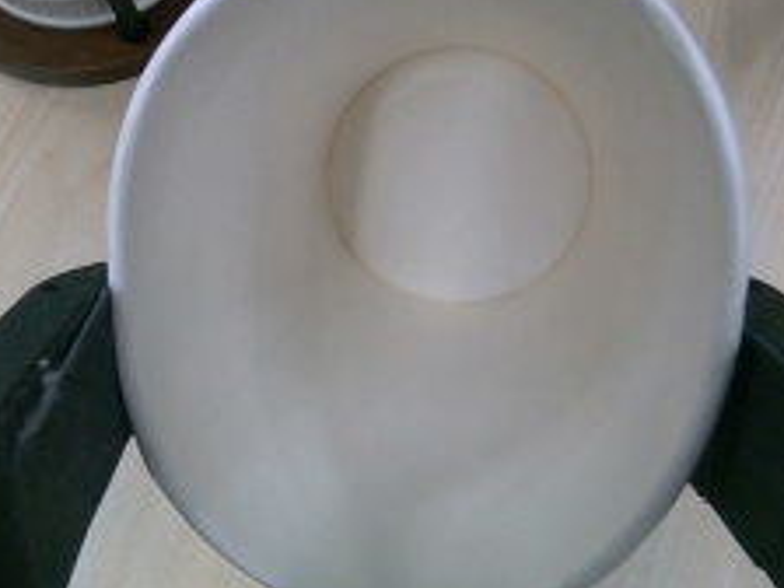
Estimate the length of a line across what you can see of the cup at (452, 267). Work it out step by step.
Actual size ≈ 6.8 cm
Edge pixels: (110, 267), (743, 267)
Size in pixels = 743 - 110 = 633 px
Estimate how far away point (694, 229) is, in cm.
8.3
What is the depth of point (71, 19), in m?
0.22
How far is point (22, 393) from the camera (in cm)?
6.9
